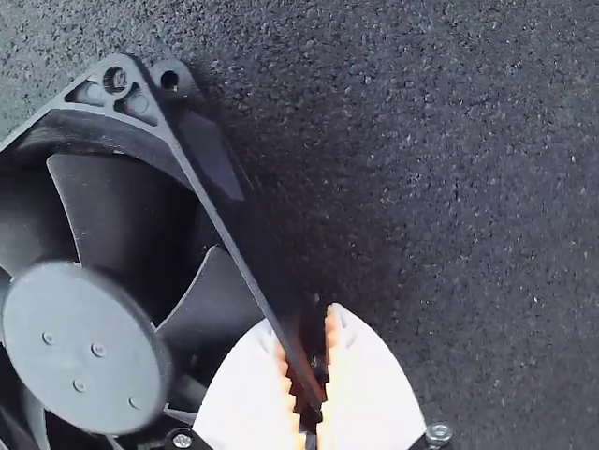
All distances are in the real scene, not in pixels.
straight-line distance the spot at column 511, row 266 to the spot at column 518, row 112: 37 mm
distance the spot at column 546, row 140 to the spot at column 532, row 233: 23 mm
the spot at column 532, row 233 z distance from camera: 112 mm
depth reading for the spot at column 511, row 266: 115 mm
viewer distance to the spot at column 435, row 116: 106 mm
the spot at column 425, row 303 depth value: 120 mm
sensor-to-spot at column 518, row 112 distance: 104 mm
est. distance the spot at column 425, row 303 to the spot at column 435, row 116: 44 mm
